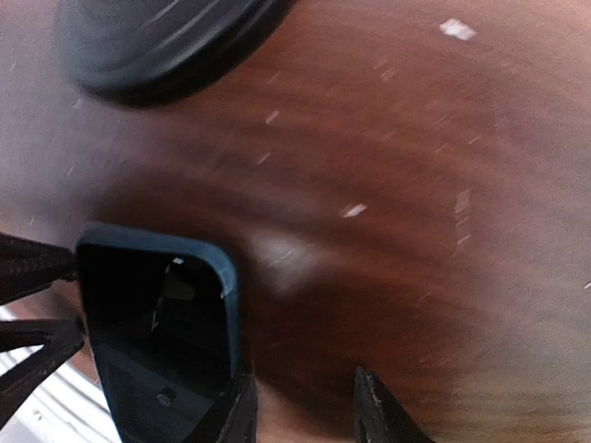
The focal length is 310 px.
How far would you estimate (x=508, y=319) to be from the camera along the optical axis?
8.1 cm

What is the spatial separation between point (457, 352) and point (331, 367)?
4.2 centimetres

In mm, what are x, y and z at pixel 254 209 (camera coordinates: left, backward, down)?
(14, -94, -3)

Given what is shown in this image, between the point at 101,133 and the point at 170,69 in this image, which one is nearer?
the point at 170,69

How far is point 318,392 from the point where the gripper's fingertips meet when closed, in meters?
0.009

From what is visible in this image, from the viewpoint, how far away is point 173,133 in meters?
0.097

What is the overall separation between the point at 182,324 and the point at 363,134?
82mm

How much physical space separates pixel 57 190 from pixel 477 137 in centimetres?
16.5

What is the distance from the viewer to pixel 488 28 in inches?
2.84

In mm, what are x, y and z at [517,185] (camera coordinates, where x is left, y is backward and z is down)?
(-64, -77, -10)

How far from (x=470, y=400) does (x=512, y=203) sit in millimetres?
69

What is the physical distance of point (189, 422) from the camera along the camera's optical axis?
0.326 ft

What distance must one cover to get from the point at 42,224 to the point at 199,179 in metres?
0.098

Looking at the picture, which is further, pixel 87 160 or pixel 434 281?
pixel 87 160

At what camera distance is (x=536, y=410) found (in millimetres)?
81

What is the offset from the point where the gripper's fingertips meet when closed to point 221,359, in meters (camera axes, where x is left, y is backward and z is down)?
(0.027, 0.000, -0.009)

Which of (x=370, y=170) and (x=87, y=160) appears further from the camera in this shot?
(x=87, y=160)

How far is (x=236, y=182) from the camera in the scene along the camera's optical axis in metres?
0.094

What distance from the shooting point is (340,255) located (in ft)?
0.296

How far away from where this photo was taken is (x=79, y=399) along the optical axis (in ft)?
0.427

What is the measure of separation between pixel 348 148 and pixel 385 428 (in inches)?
2.92

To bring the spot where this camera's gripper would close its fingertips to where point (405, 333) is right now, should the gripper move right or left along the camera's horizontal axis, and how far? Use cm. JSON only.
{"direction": "right", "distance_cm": 3.1}

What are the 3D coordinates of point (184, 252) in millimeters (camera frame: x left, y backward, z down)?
(35, -91, 10)

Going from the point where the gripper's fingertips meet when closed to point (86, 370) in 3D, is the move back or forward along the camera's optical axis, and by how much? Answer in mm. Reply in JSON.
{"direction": "forward", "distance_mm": 32}

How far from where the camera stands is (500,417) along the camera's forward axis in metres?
0.084
